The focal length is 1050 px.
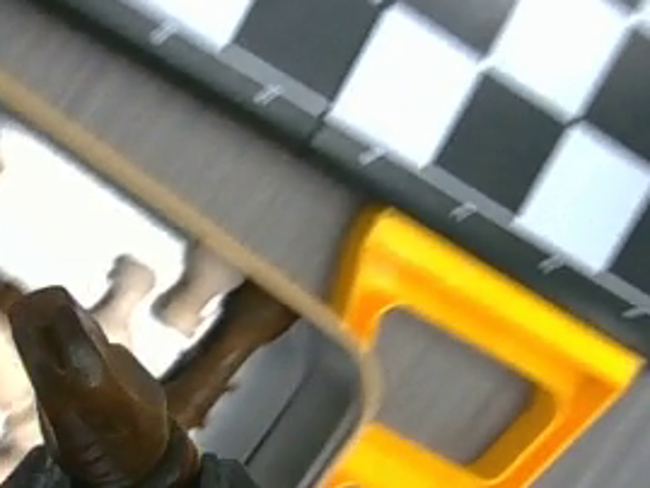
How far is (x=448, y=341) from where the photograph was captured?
0.32m

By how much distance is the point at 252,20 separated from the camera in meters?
0.28

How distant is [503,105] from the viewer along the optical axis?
0.30 metres

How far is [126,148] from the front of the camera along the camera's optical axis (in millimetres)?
286

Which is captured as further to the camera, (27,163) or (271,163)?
(271,163)

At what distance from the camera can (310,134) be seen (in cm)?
28.6

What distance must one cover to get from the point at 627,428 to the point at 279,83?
162 millimetres

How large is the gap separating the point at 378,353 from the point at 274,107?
0.270 ft

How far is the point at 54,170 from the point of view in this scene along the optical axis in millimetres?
277

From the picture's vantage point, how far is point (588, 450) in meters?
0.34

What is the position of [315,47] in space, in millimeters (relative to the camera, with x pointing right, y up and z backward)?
(-4, 51, -283)

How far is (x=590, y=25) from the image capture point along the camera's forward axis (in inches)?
12.10

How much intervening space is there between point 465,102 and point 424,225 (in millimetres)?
35

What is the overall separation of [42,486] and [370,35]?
7.59 inches

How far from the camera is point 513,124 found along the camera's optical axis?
0.997 ft

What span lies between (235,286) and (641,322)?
125 millimetres

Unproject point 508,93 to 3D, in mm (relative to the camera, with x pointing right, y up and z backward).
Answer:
(48, 40, -302)

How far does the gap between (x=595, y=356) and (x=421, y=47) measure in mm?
105

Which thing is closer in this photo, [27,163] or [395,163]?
[27,163]

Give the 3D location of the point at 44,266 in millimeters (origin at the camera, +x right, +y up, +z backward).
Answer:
(-77, -6, -278)
